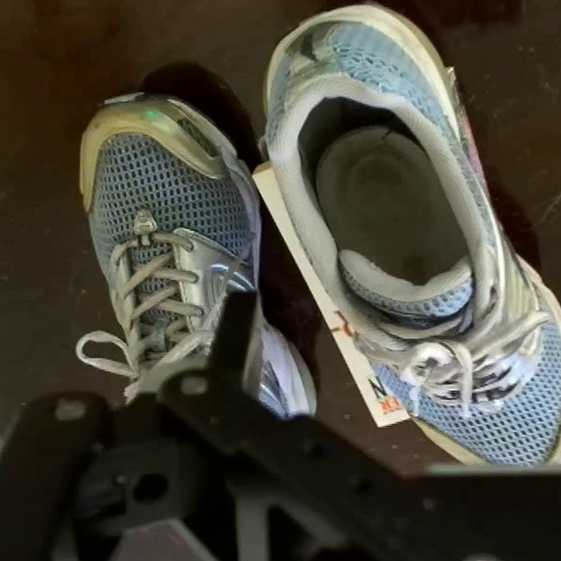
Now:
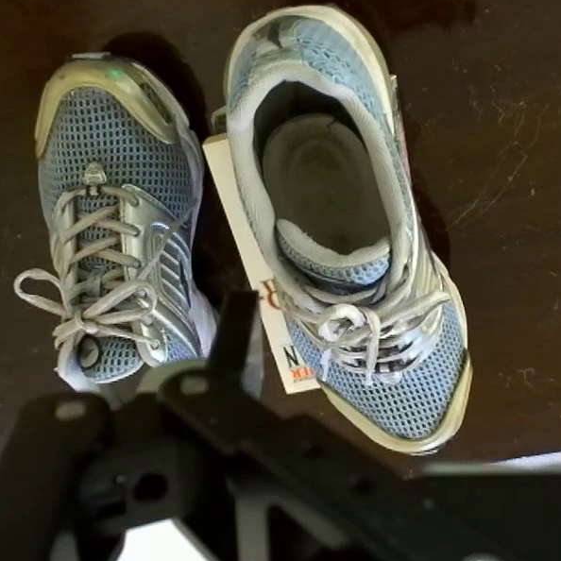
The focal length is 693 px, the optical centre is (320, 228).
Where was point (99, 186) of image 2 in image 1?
[150, 234]
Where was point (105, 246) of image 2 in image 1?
[164, 297]
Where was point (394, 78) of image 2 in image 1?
[451, 71]
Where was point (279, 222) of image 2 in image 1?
[341, 254]
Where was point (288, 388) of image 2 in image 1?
[379, 421]
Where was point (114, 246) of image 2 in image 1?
[174, 296]
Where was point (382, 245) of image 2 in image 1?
[462, 268]
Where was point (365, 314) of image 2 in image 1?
[453, 349]
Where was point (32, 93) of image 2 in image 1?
[73, 146]
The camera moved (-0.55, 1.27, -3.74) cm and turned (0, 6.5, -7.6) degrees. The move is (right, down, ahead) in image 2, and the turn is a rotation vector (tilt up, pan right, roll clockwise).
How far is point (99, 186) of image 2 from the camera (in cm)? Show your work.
Same point in image 1: (150, 234)
Lens distortion: small
With the camera's turn undone = (150, 234) rotated by (0, -6.5, 7.6) degrees = (65, 206)
Disparity in x = 65 - 99 = -34 px
Pixels from centre = 65 - 320 = -255 px
Depth = (focal length · move right - pixels from centre · move ahead) / disparity = (693 · (-0.55) - (-255) · (-3.74)) / (-34) = (-381.15 - 953.7) / (-34) = -1334.85 / (-34) = 39.3 cm
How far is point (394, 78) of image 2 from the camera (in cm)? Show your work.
Same point in image 1: (451, 71)
Lens distortion: small
With the camera's turn undone = (451, 71) rotated by (0, -6.5, 7.6) degrees = (390, 87)
Disparity in y = 87 - 78 = 9 px, too small to triangulate
Depth by eye ≈ 42.1 cm
